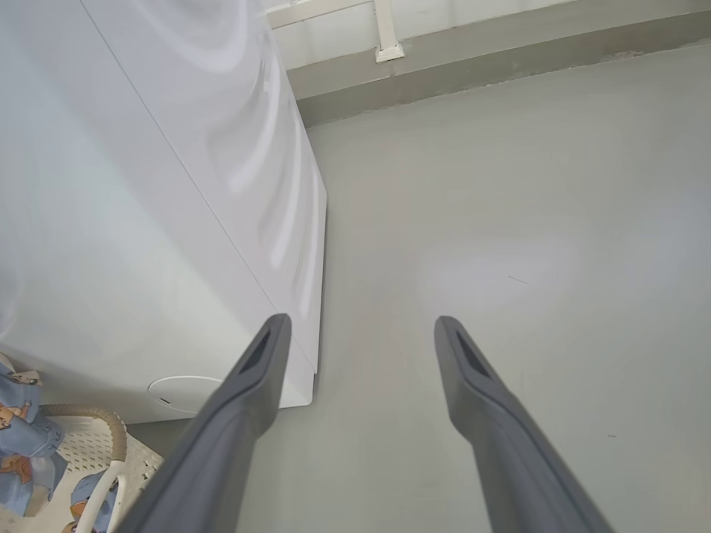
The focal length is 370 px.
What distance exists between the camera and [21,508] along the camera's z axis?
289 millimetres

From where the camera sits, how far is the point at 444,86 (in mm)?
660

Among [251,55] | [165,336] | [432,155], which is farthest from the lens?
[432,155]

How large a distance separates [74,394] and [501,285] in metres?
0.435

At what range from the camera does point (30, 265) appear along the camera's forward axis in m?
0.194

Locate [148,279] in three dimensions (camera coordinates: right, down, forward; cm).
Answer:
(-11.6, 0.7, 20.0)

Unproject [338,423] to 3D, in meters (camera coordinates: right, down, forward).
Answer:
(-0.017, 0.152, 0.353)

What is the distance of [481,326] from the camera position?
15.00 inches

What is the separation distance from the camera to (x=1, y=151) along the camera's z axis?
14.3 centimetres

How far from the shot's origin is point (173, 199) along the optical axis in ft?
0.607

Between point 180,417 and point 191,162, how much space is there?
281 mm

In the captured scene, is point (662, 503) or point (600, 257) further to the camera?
point (600, 257)

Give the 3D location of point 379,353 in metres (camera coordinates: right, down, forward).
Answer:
(0.025, 0.093, 0.388)

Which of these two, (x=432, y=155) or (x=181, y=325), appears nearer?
(x=181, y=325)

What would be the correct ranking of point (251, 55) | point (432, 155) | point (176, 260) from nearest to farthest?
point (176, 260) < point (251, 55) < point (432, 155)

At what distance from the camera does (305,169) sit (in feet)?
1.475

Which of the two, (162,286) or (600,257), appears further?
(600,257)

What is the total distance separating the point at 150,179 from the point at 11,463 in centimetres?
29.2

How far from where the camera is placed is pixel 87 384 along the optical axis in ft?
0.988

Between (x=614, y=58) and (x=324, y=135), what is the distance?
0.536 metres

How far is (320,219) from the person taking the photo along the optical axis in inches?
19.00

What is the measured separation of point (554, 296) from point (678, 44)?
60.9 centimetres

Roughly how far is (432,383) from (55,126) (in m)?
0.338
